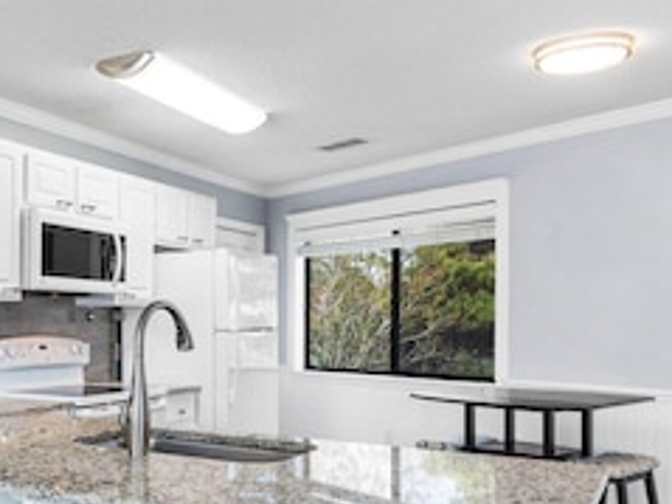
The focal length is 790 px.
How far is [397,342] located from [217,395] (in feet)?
4.56

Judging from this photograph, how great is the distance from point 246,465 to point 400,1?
1.89m

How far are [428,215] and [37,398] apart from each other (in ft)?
9.61

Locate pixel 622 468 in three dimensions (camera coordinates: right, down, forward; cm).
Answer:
(118, 95, 370)

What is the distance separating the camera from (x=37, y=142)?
417cm

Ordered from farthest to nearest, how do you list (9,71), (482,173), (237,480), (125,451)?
(482,173), (9,71), (125,451), (237,480)

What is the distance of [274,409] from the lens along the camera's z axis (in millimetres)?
5644

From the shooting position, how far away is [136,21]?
301cm

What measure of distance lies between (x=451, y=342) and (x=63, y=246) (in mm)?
2800

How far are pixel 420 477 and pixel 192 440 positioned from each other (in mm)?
798

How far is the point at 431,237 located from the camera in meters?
5.53

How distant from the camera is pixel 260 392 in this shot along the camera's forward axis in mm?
5541

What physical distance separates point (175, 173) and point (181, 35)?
2.31m

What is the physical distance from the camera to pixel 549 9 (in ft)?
10.7

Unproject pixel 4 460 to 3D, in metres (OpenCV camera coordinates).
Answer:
(-0.82, 0.52, 1.81)

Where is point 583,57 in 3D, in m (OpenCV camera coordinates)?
(0.91, -0.74, 3.56)

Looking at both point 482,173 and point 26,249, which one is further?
point 482,173

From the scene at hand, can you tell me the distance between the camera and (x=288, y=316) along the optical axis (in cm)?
615

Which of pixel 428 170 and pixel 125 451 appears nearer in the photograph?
pixel 125 451

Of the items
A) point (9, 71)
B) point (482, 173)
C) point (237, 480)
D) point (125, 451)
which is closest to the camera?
point (237, 480)

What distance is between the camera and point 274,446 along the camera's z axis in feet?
7.42

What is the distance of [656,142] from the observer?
472 centimetres

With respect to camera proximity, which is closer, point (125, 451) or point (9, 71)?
point (125, 451)
